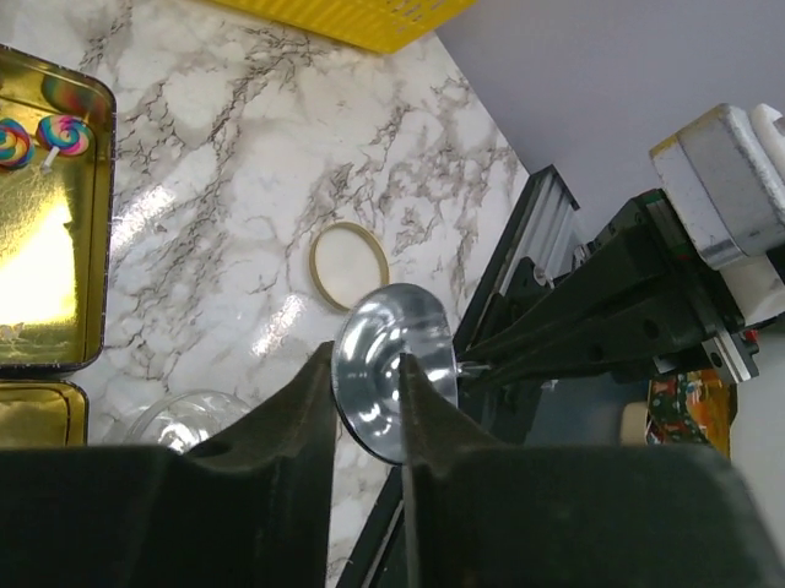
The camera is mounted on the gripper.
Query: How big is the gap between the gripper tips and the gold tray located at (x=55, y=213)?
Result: approximately 261 mm
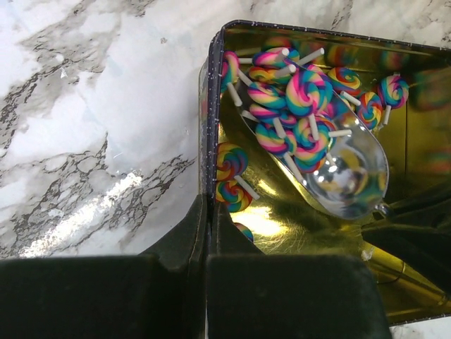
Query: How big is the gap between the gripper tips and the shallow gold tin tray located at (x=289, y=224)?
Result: approximately 74 mm
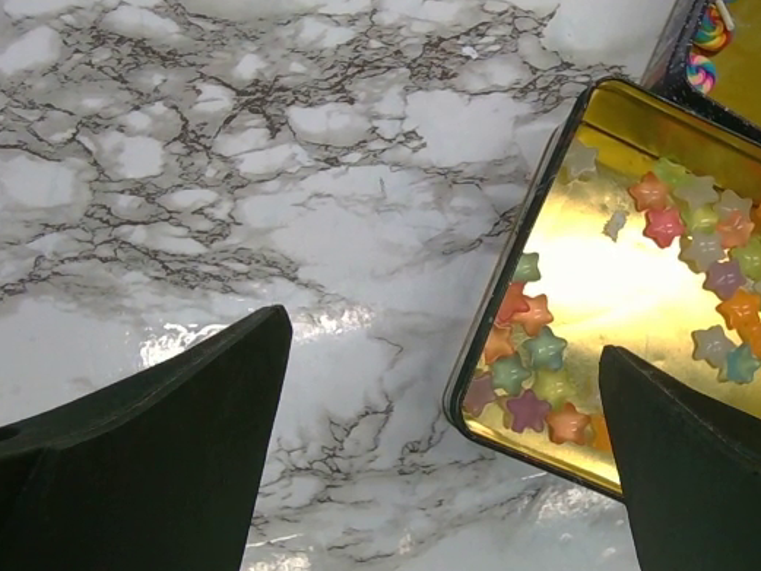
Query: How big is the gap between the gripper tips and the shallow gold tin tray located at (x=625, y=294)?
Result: approximately 169 mm
